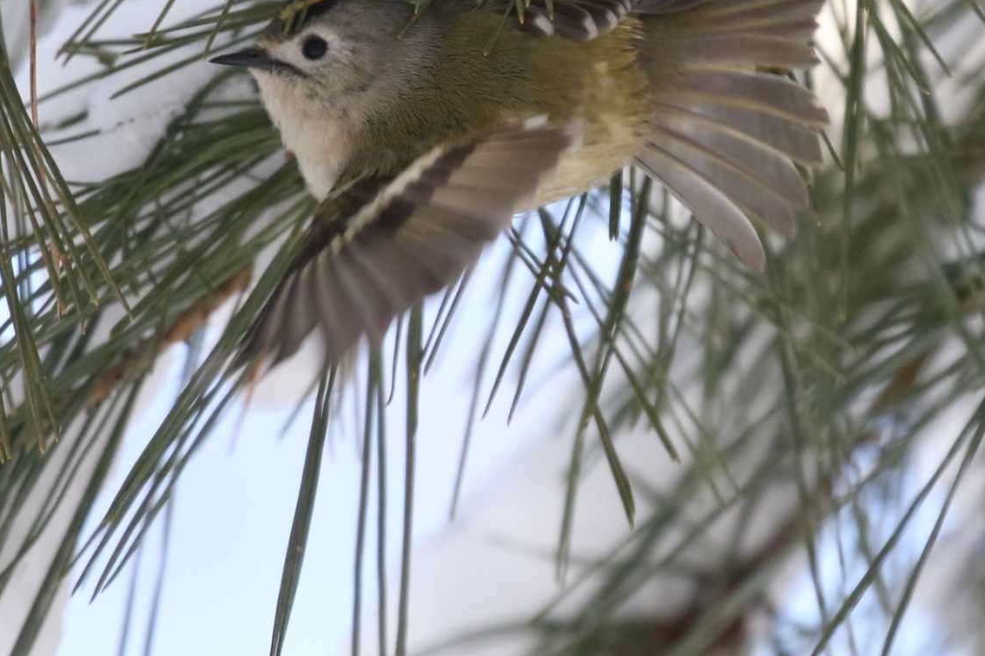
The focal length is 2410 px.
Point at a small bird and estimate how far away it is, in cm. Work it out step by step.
Position in the image: (532, 121)
Edges: (308, 185), (815, 29)
Apparent size = √((815 − 308)² + (185 − 29)²) = 530 px
Actual size ≈ 7.3 cm
Depth = focal length × actual size ÷ apparent size = 2410 × 7.3 ÷ 530 = 33.2 cm
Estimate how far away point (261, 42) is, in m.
0.33
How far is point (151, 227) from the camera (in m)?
0.32
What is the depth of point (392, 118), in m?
0.34
